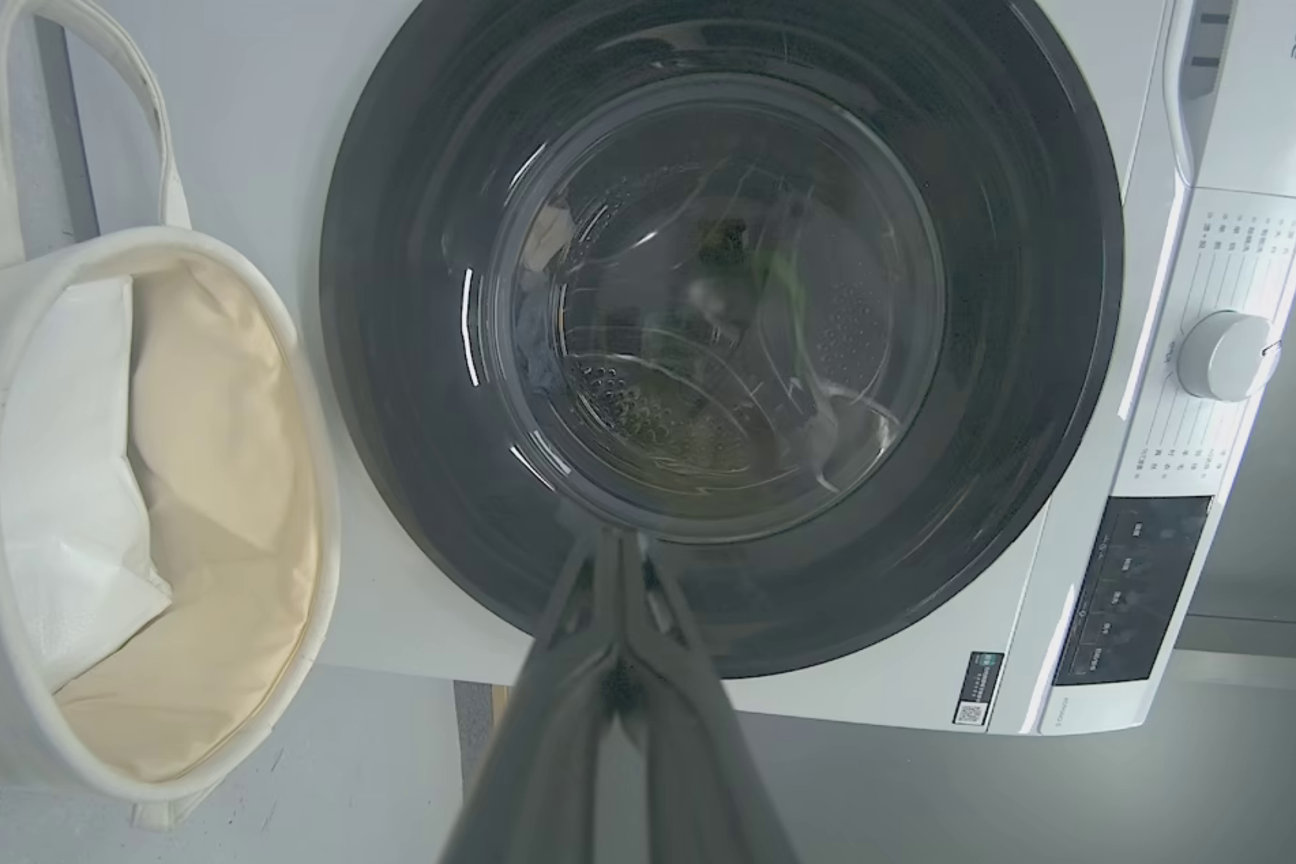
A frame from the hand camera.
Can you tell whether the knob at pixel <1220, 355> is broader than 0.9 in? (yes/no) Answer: yes
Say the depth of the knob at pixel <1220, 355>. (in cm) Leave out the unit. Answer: 42.0
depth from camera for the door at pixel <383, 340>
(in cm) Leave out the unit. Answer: 42.2
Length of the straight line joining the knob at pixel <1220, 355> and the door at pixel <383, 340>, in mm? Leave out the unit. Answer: 547
